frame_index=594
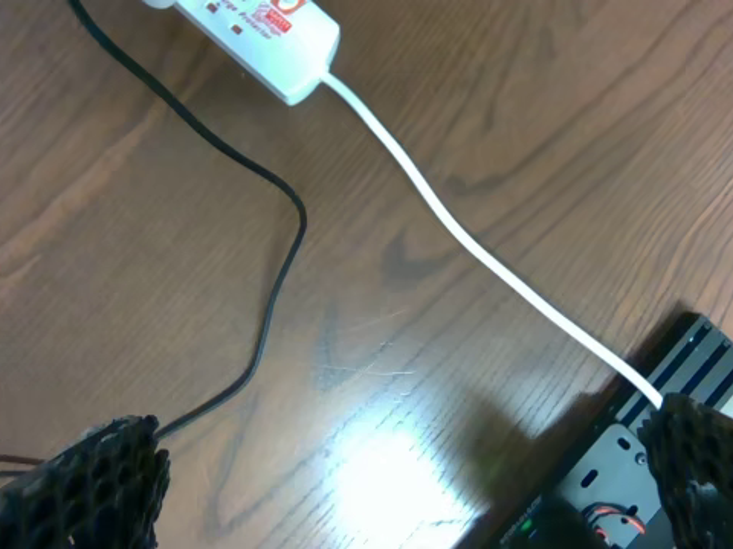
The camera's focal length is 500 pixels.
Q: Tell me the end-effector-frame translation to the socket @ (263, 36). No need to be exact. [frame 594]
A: Left 0.09 meters, up 0.08 meters and forward 0.30 meters.
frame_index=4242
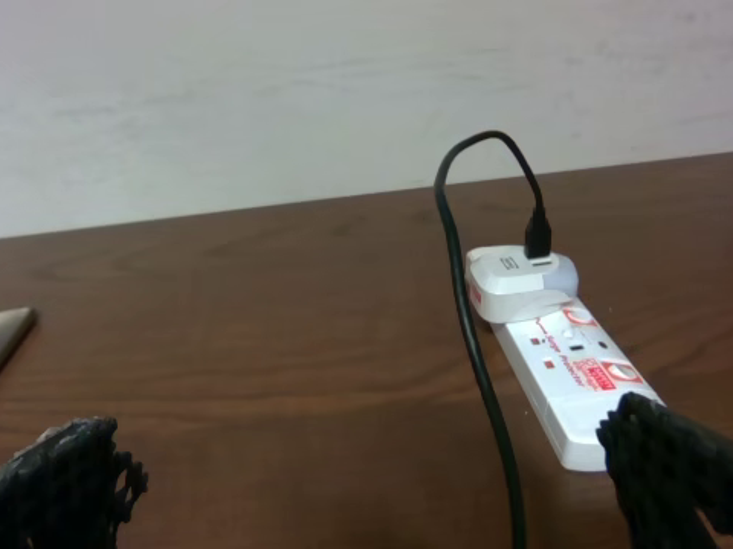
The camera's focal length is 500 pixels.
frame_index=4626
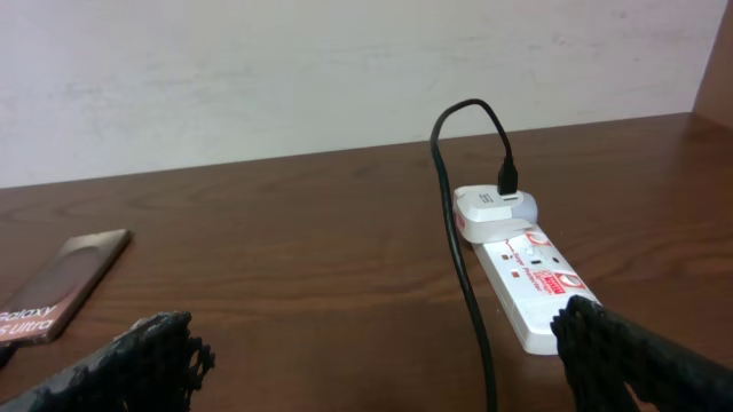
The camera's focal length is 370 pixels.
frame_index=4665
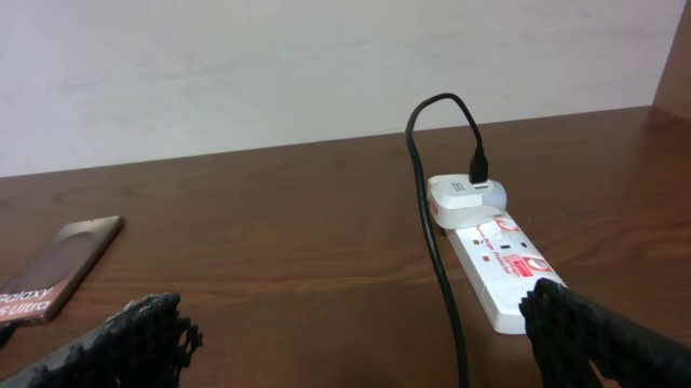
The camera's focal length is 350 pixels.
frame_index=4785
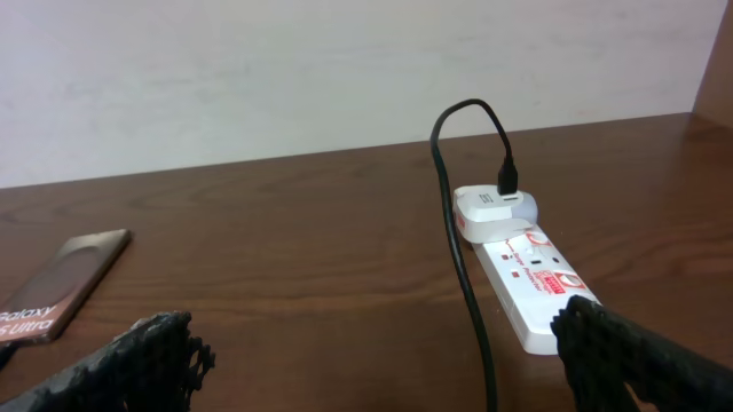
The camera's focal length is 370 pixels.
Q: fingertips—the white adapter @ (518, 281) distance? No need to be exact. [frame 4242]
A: 0.26 meters.
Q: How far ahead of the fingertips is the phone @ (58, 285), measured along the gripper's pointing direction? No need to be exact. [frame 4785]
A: 0.23 meters.
